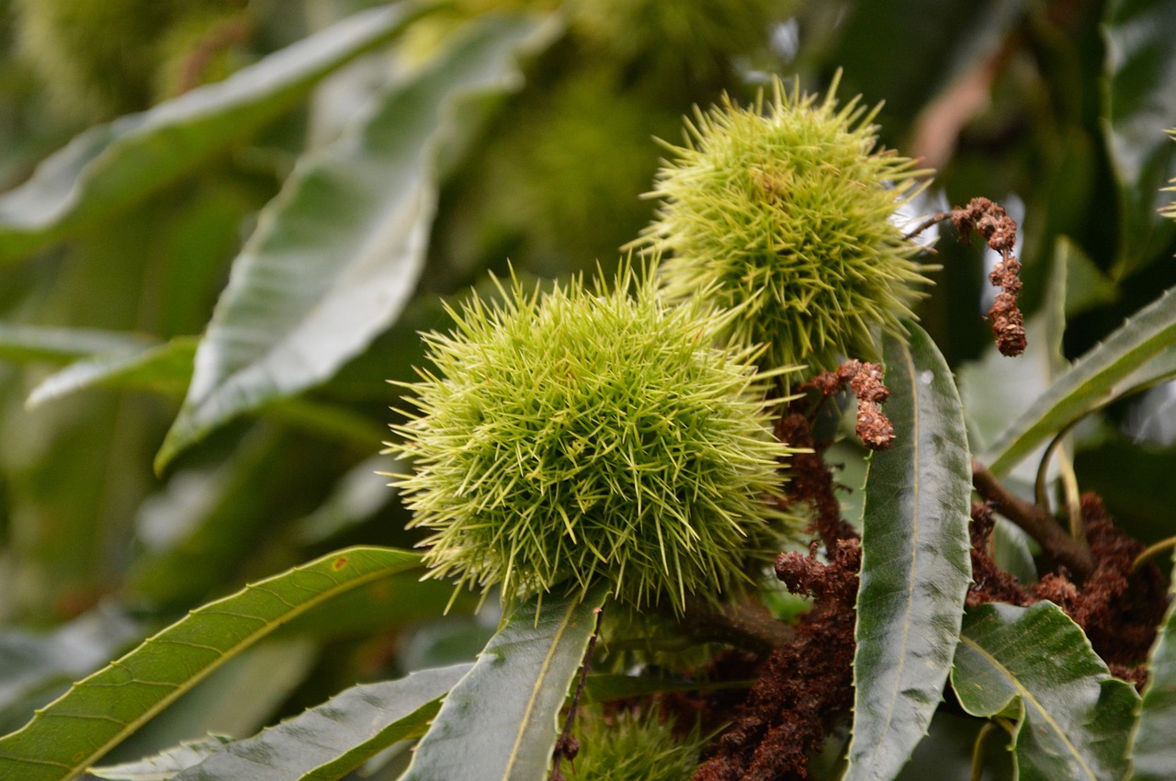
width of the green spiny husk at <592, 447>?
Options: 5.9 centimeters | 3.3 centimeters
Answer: 5.9 centimeters
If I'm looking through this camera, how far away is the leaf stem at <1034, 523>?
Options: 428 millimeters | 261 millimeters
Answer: 261 millimeters
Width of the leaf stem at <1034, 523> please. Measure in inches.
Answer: 0.2 inches
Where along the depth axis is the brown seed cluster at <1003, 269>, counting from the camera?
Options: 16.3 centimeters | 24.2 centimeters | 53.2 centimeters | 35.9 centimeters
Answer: 24.2 centimeters
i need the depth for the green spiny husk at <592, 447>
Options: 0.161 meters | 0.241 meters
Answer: 0.241 meters
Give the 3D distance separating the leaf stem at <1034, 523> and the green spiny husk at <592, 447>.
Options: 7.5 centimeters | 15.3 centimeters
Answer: 7.5 centimeters
